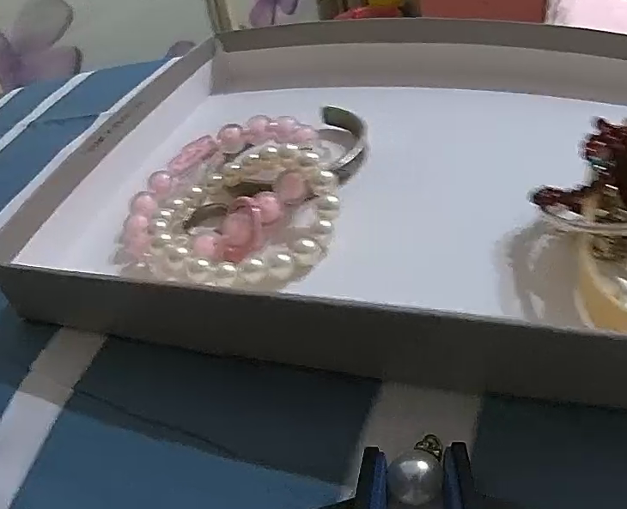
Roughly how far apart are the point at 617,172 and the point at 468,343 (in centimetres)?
7.9

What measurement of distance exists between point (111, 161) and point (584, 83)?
0.793 feet

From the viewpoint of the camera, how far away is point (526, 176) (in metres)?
0.20

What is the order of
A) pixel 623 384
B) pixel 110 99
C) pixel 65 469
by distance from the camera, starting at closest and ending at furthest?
pixel 623 384
pixel 65 469
pixel 110 99

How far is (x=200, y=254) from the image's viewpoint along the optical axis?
18.6 centimetres

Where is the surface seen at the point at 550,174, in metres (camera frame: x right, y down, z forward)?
(0.093, -0.034, 0.196)

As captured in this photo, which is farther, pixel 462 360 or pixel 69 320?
pixel 69 320

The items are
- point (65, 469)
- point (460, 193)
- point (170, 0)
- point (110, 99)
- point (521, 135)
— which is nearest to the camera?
point (65, 469)

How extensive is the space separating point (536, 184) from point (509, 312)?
6.8cm

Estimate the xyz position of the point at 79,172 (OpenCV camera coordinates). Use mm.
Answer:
(-111, -41, 231)

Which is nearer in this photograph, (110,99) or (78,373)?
(78,373)

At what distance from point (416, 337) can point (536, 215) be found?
0.289ft

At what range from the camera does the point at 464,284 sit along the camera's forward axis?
16.2 centimetres

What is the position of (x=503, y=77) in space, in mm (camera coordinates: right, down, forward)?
(96, -97, 258)

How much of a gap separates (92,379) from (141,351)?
21 mm

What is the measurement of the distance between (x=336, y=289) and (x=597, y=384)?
3.44 inches

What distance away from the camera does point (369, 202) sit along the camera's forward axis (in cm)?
20.3

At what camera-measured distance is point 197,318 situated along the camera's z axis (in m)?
0.15

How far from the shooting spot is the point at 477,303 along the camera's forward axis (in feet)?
0.51

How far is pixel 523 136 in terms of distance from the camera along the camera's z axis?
8.67 inches

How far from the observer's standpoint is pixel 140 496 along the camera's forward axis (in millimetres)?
132

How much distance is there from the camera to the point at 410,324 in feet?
0.39
